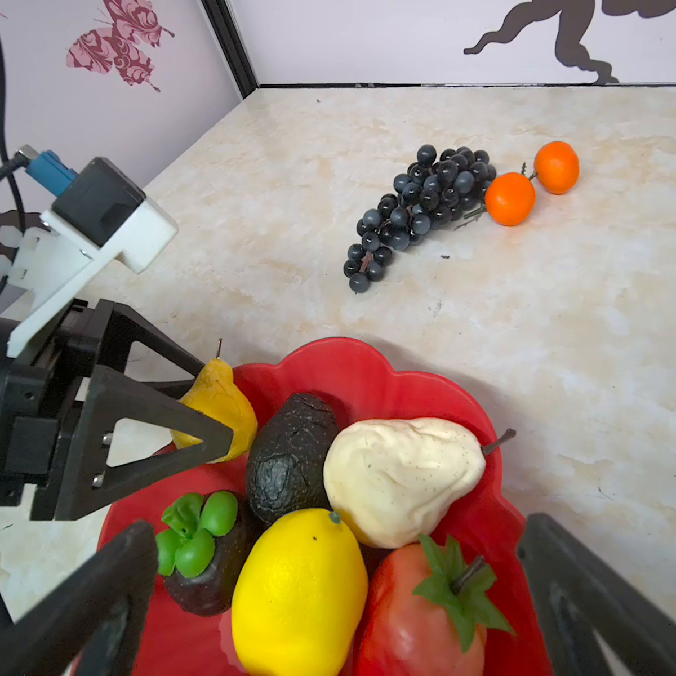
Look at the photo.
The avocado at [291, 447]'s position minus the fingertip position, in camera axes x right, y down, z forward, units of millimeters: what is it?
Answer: (-30, 18, 135)
